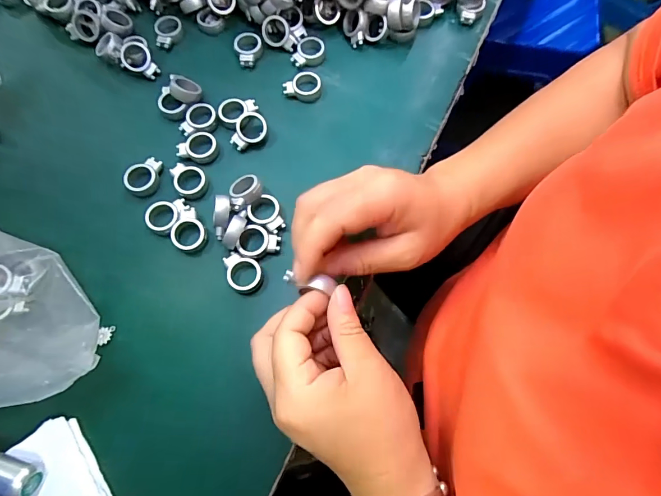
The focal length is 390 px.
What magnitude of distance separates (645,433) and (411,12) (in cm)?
35.5

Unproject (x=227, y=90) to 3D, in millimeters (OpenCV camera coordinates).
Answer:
(-94, -144, 358)

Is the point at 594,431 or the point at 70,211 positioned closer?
the point at 594,431

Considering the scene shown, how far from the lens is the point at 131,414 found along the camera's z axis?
0.27 metres

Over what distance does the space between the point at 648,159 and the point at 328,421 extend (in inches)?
7.19

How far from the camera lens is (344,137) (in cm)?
35.0

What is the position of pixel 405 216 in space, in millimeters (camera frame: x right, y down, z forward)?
(44, -19, 229)

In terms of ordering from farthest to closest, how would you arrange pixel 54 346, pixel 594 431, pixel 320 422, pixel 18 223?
pixel 18 223 > pixel 54 346 > pixel 320 422 > pixel 594 431

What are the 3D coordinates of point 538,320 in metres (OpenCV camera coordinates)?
(0.102, 0.036, 0.191)

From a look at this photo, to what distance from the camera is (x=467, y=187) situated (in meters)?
0.26

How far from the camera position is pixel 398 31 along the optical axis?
369mm

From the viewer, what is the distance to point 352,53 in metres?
0.38

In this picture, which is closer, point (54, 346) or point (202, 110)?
point (54, 346)

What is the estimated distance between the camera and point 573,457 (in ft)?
0.46

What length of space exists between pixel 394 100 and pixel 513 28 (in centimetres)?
58.4

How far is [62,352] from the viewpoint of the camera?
0.839ft

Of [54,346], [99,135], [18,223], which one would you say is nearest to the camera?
[54,346]

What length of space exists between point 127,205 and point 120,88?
4.86 inches

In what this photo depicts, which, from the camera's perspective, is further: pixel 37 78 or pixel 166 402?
pixel 37 78

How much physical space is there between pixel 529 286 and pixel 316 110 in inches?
9.44

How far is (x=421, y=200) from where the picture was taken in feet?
0.77

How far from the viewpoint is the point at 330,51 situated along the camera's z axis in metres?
0.38

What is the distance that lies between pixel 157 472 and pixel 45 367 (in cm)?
10.0
